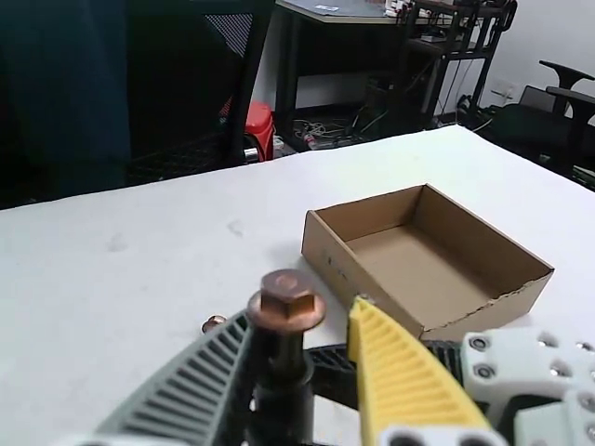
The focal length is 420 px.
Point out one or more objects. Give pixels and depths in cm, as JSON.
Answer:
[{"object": "bolt", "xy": [285, 303], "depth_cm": 10.7}]

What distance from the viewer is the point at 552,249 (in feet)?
1.691

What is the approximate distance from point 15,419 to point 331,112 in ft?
9.156

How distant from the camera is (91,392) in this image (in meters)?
0.289

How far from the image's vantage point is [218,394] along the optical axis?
0.283 feet

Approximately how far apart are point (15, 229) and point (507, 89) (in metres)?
3.035

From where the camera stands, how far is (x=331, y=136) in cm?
263.5

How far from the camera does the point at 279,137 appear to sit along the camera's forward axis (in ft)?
8.552

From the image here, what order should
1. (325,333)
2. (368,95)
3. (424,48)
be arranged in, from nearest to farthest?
1. (325,333)
2. (424,48)
3. (368,95)

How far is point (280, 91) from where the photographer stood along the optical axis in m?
2.555

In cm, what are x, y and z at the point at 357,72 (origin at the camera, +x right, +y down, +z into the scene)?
(38.1, -100.2, 274.4)

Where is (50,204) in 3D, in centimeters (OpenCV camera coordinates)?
(-28.8, -2.4, 48.9)

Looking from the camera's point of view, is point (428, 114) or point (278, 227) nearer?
point (278, 227)

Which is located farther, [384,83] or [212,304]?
[384,83]

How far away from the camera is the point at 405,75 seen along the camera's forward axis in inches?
97.22

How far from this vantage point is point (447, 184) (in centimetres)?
62.4

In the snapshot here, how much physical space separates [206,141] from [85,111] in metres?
0.347

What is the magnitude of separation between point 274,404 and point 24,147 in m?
0.531
